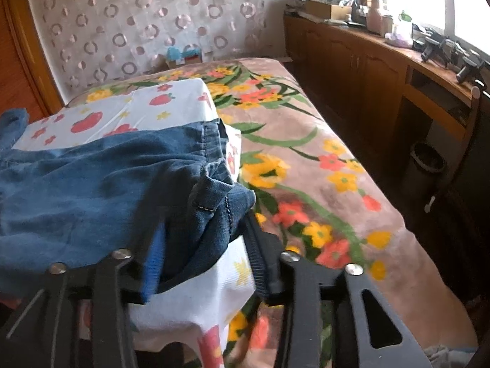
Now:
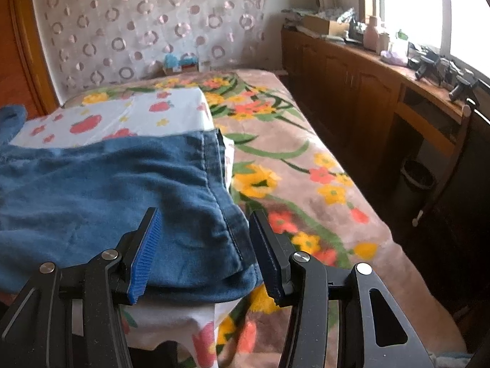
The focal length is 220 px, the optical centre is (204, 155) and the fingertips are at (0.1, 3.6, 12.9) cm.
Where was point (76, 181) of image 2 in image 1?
[73, 181]
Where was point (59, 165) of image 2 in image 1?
[57, 166]
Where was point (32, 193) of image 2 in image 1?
[30, 196]
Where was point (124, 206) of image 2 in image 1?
[118, 201]
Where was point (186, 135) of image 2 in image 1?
[185, 126]
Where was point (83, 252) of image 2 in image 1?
[77, 250]
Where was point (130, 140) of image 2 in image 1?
[128, 135]
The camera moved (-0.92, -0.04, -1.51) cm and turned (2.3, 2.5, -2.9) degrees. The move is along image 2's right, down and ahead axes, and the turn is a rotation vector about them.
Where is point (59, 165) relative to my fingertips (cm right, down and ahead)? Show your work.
Same point in image 1: (57, 166)
Lens distortion: too large to triangulate
Depth ≈ 25.2 cm
Right of the camera ≈ -19.6 cm
Down from the camera ≈ 1.3 cm
Offset = (right, down, depth) - fingertips = (-19.6, 1.3, 25.2) - (0.1, 3.6, 12.9) = (-19.7, -2.3, 12.3) cm
Between the fingers? no
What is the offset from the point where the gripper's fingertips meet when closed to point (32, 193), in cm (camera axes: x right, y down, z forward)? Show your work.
Same point in image 1: (30, 196)
Lens distortion: too large to triangulate
Depth ≈ 20.1 cm
Right of the camera ≈ -20.6 cm
Down from the camera ≈ 4.5 cm
Offset = (right, down, depth) - fingertips = (-20.6, 4.5, 20.1) - (0.1, 3.6, 12.9) = (-20.7, 0.9, 7.2) cm
Between the fingers? no
